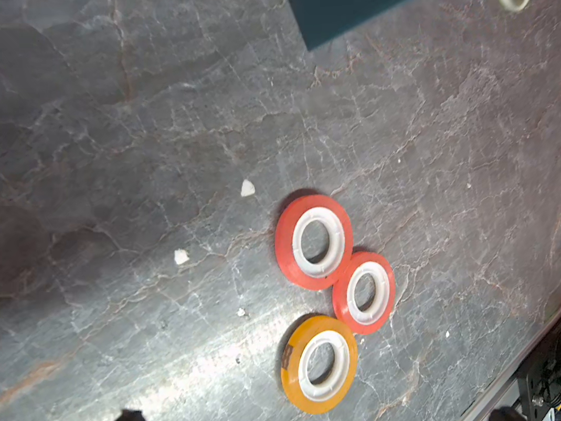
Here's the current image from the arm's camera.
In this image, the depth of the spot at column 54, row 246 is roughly 15.5 cm.
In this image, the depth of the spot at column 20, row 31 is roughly 15.2 cm.
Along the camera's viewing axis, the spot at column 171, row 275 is 17.7 cm out.
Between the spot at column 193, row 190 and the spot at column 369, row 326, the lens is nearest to the spot at column 193, row 190.
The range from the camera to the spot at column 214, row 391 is 18.6 cm.
